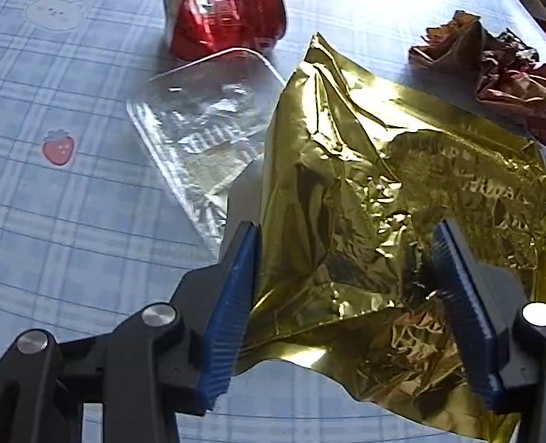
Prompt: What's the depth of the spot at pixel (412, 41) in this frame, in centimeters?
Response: 39.9 cm.

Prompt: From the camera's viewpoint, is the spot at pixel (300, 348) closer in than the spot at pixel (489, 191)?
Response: Yes.

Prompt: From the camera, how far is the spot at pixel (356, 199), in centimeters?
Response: 11.9 cm.

